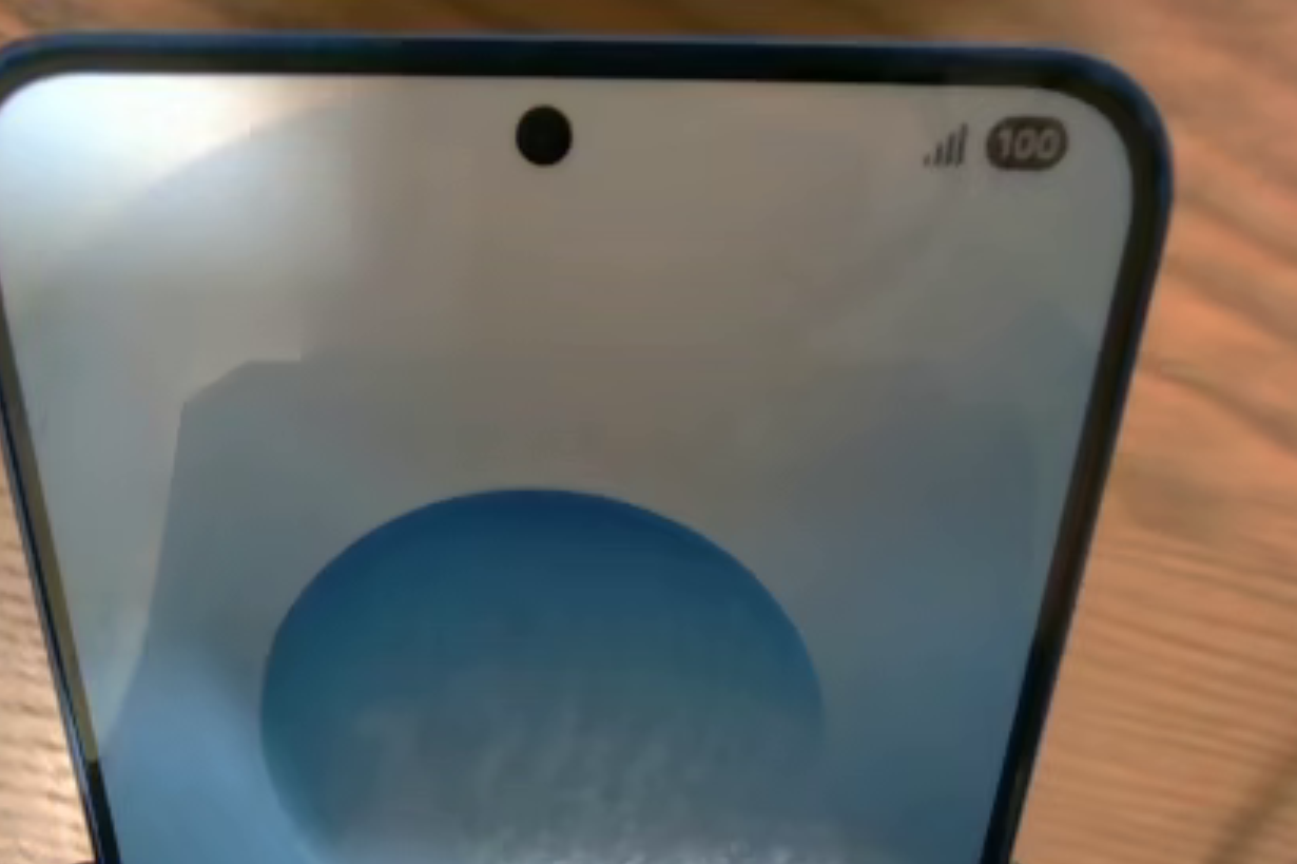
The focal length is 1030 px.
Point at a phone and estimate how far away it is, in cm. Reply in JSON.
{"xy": [558, 362], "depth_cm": 7.0}
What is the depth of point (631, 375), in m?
0.071
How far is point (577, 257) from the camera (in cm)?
6.8
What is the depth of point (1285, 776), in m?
0.197
